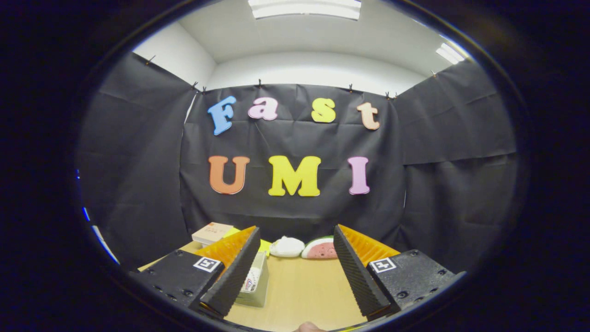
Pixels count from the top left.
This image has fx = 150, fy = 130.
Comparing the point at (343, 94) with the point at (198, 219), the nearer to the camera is the point at (198, 219).
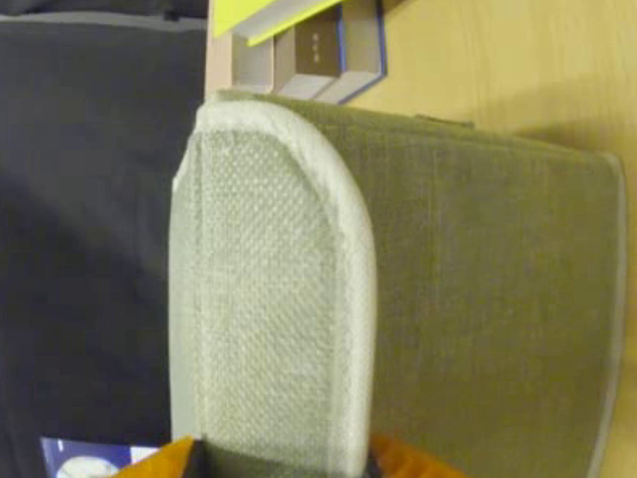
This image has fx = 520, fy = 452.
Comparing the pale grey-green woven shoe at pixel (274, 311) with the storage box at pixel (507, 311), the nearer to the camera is the pale grey-green woven shoe.
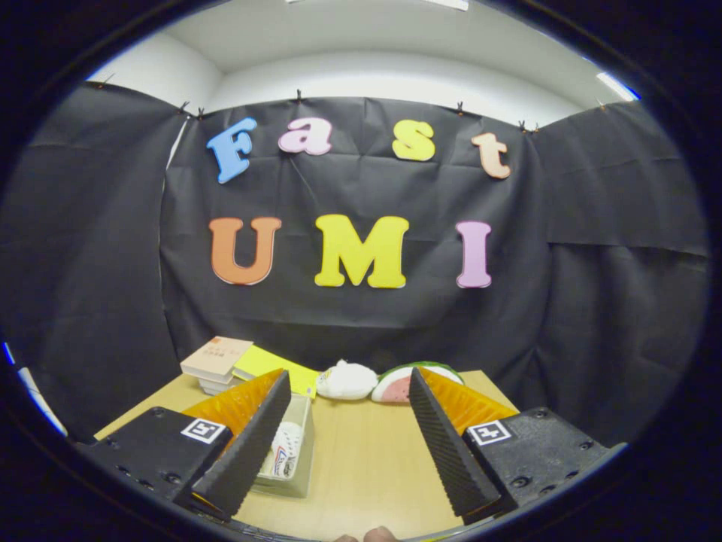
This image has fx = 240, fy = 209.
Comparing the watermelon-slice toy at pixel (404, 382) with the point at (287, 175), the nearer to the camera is the watermelon-slice toy at pixel (404, 382).
